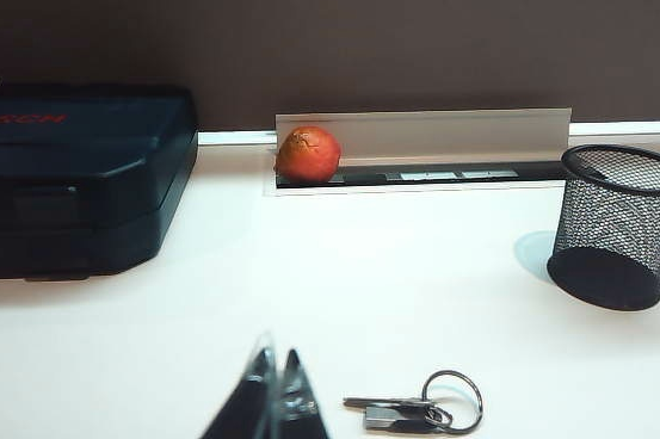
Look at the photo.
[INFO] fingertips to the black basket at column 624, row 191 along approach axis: 9.7 in
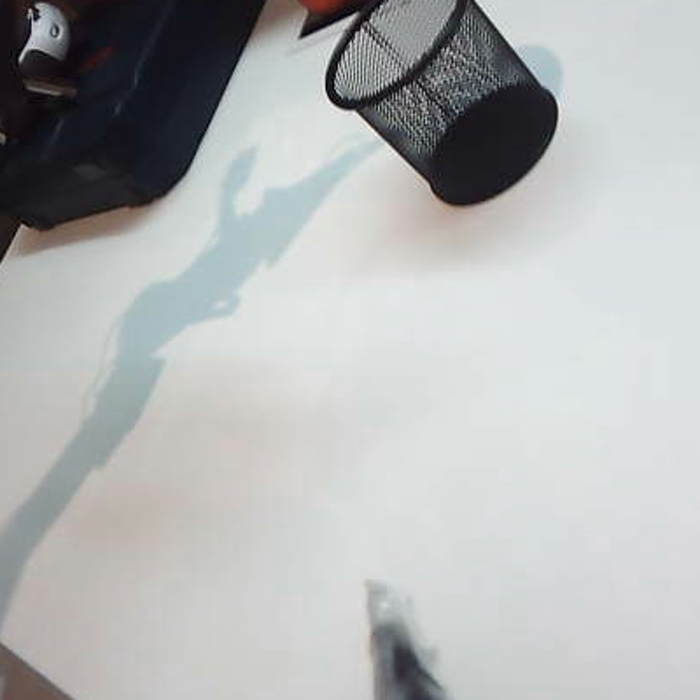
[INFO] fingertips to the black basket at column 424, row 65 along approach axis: 13.3 in
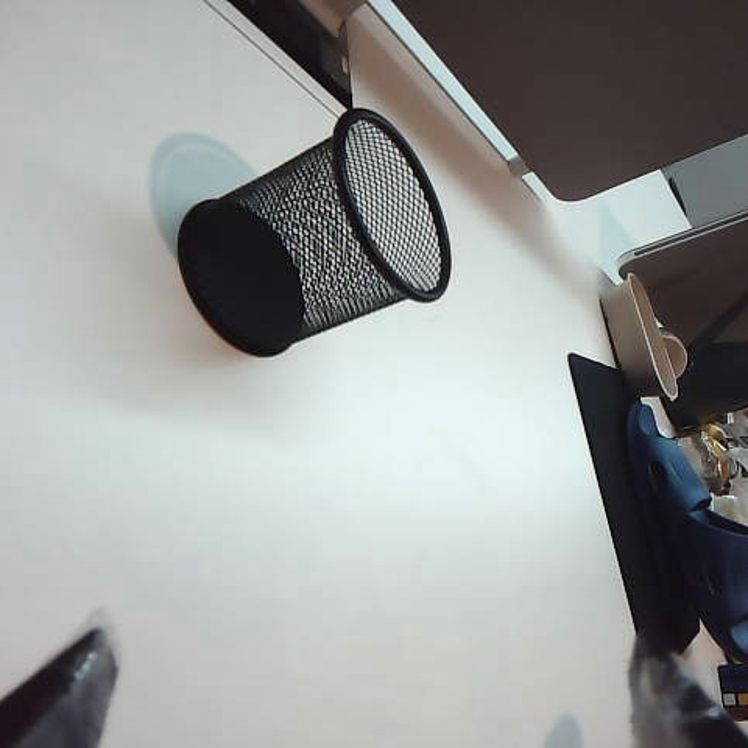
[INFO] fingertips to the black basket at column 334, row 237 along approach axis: 8.7 in
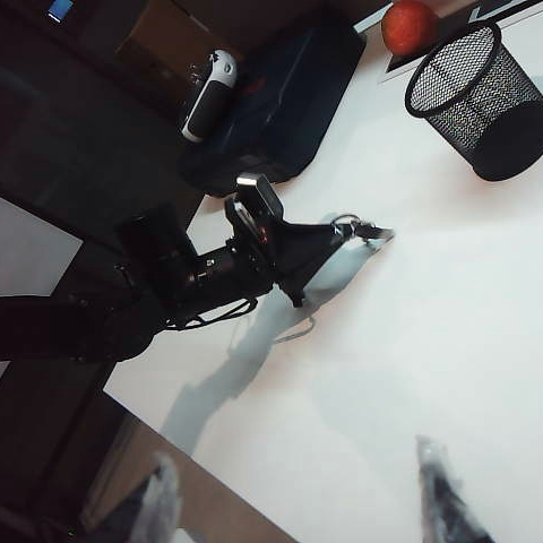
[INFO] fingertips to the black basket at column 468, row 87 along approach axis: 13.2 in
